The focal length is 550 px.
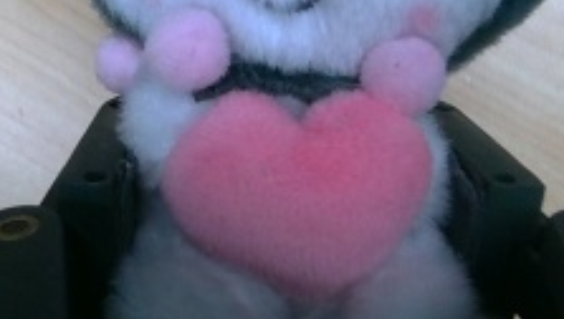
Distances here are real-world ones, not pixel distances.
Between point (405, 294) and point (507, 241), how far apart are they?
0.057ft

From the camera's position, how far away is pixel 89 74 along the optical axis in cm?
19.4

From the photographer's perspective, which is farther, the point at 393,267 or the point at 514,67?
the point at 514,67

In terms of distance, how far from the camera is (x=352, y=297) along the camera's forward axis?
7.2cm

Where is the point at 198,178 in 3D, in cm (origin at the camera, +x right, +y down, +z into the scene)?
(-1.1, 0.2, 7.0)

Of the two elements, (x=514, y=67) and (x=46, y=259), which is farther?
(x=514, y=67)

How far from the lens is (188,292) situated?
0.237 ft

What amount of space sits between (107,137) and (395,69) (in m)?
0.046

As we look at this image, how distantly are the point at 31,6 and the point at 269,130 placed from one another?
15.8cm

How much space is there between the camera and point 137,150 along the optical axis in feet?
0.273

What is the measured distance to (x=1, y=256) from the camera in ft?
0.205

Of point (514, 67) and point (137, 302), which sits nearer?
point (137, 302)

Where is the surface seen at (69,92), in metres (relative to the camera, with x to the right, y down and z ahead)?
(-0.078, -0.025, 0.195)

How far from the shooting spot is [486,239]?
0.259 feet

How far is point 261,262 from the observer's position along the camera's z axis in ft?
0.228

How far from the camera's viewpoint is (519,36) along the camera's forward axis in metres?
0.203
